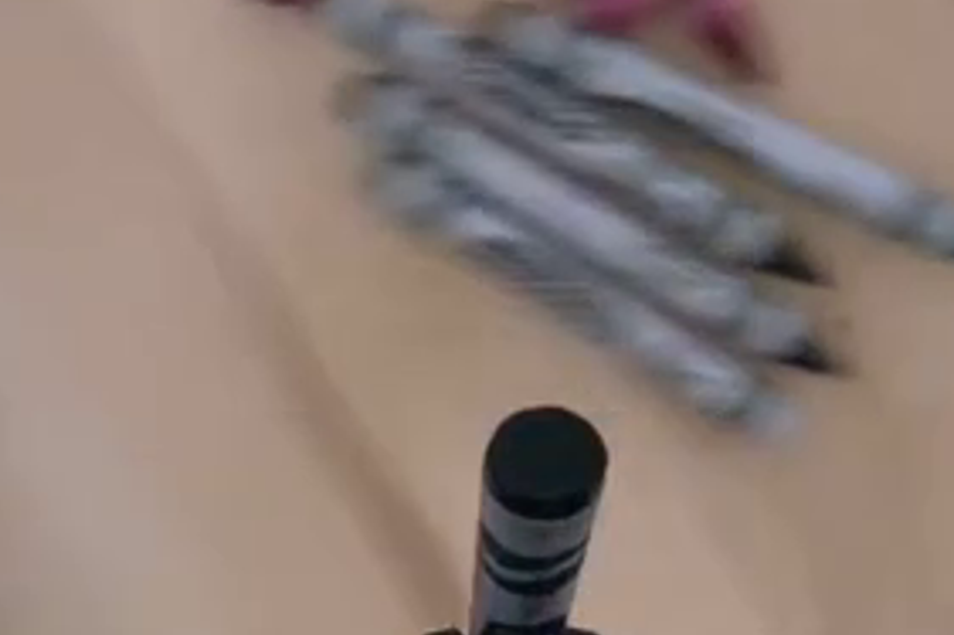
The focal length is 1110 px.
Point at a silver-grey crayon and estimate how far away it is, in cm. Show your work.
Position in the image: (422, 195)
Endpoints: (377, 166), (789, 428)
Apparent size = sqrt((789 - 377)**2 + (428 - 166)**2) = 488 px
True size ~ 8.2 cm
Depth = focal length * true size / apparent size = 1110 * 8.2 / 488 = 18.7 cm
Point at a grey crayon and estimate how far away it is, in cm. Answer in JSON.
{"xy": [582, 59], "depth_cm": 16.9}
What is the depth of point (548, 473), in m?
0.078
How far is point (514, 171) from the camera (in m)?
0.174
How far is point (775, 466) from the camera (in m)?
0.189
